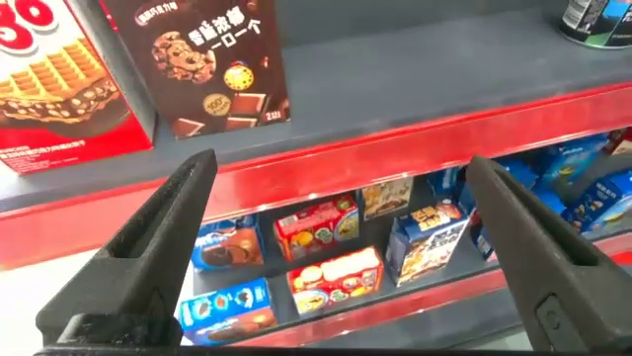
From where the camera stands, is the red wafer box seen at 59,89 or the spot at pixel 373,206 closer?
the red wafer box seen at 59,89

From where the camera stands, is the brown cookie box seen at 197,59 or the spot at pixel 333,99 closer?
the brown cookie box seen at 197,59

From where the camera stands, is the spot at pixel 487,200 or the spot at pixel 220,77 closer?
the spot at pixel 487,200

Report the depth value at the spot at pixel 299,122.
0.242 metres

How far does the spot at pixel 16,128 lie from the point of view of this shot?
0.197 metres

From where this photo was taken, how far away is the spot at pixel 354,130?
0.235 metres

